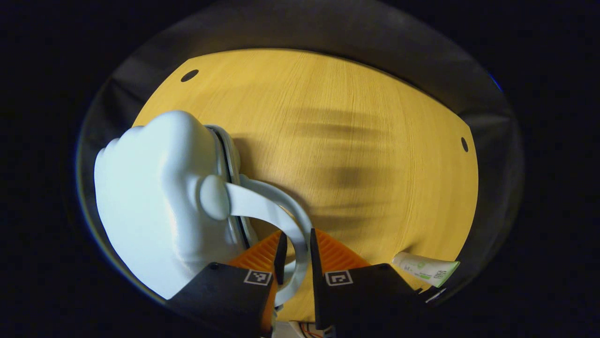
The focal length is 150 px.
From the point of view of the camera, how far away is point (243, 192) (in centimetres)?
10.7

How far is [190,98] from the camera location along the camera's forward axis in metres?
0.26

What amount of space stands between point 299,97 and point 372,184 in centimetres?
22.8

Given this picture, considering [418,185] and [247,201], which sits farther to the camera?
[418,185]

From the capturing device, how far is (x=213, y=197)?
0.09 m

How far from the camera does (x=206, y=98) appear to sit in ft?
0.85

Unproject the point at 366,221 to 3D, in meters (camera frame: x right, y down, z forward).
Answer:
(0.107, 0.092, 0.211)

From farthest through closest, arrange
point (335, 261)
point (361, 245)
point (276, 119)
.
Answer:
point (276, 119), point (361, 245), point (335, 261)

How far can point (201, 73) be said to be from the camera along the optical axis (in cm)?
27.1

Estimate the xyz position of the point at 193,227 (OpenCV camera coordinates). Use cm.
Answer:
(-7.0, 4.3, 7.5)

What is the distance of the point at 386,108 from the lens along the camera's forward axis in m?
0.28

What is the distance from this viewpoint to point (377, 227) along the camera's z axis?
0.685 feet

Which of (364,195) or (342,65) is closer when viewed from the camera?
(364,195)

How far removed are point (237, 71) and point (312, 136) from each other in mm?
284

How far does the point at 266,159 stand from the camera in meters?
0.23

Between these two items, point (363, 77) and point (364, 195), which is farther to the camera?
point (363, 77)

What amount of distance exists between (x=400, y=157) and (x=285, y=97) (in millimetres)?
262

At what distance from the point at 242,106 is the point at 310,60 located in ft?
0.75

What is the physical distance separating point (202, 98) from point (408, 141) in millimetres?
481

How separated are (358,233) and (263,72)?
422mm

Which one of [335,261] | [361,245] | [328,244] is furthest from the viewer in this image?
[361,245]

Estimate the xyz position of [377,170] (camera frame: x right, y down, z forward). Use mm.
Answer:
(133, -2, 232)

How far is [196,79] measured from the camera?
0.878 ft
